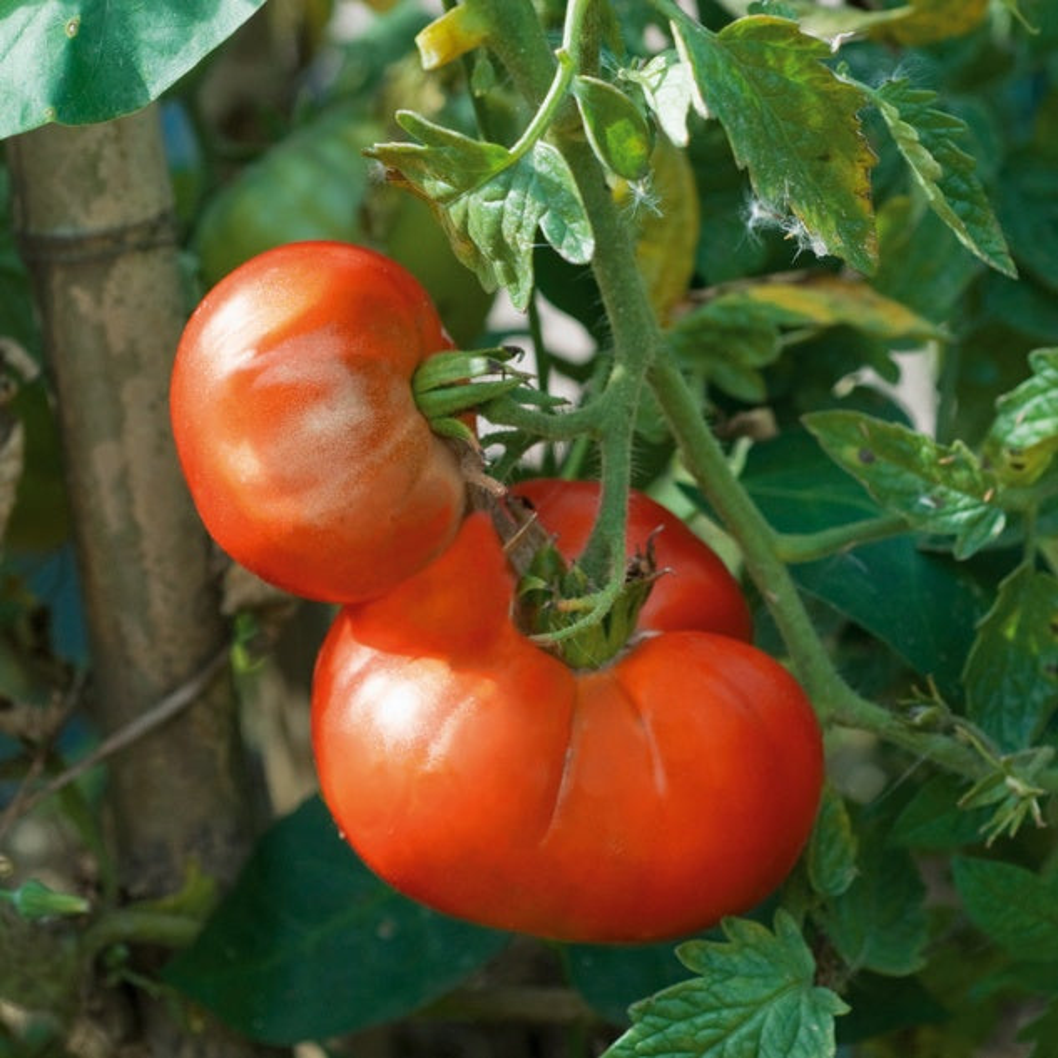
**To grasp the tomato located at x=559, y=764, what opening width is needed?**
9 cm

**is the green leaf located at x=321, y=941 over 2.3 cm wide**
yes

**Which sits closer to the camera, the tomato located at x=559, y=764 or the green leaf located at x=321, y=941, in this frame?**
the tomato

